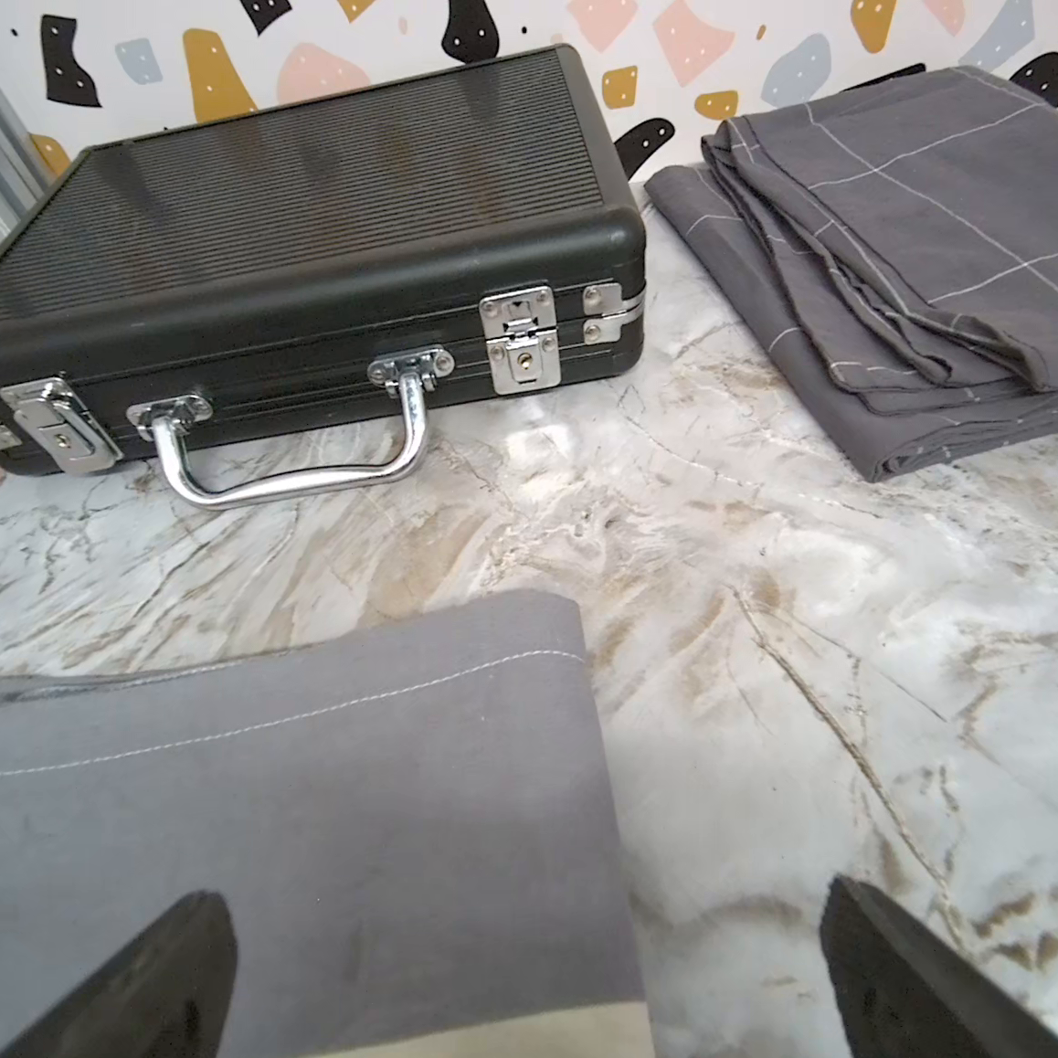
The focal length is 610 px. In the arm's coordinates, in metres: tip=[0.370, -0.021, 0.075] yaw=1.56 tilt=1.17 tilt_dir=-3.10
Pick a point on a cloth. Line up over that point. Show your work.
Cloth: pixel (372, 782)
Where the gripper would land: (565, 972)
Error right in the picture: about -0.055 m
Error up in the picture: about 0.046 m
Picture right, in the arm's axes = (cos(yaw), sin(yaw)) = (cos(1.56), sin(1.56)) = (0.011, 1.000)
Picture up, in the arm's axes = (-sin(yaw), cos(yaw)) = (-1.000, 0.011)
Move = error right * picture right + error up * picture up = -0.055 * (0.011, 1.000) + 0.046 * (-1.000, 0.011) = (-0.047, -0.054) m
Target = tip + move = (0.370, -0.021) + (-0.047, -0.054) = (0.323, -0.075) m
Length of the move = sqrt((-0.047)^2 + (-0.054)^2) = 0.072 m
Lined up to begin with (within 0.02 m)? 0.072 >= 0.02, so no
